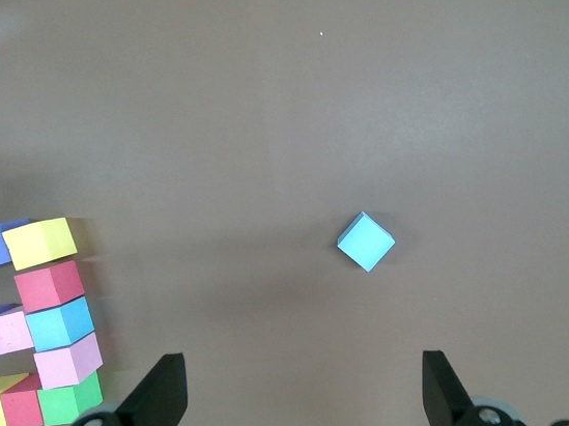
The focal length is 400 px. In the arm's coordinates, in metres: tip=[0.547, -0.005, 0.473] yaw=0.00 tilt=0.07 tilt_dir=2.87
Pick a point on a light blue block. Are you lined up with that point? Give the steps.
Light blue block: pixel (364, 242)
Going straight down, the gripper lands at: (342, 221)
Error right in the picture ≈ 0.033 m
Error up in the picture ≈ -0.023 m
Picture right, in the arm's axes = (cos(yaw), sin(yaw)) = (cos(0.00), sin(0.00)) = (1.000, 0.000)
Picture up, in the arm's axes = (-sin(yaw), cos(yaw)) = (0.000, 1.000)
Move = error right × picture right + error up × picture up = 0.033 × (1.000, 0.000) + (-0.023) × (0.000, 1.000) = (0.033, -0.023) m
New position = tip + move = (0.547, -0.005) + (0.033, -0.023) = (0.580, -0.028) m
Length of the move = √(0.033² + (-0.023)²) = 0.040 m
Lined up (within 0.02 m)? 0.040 ≥ 0.02, so no
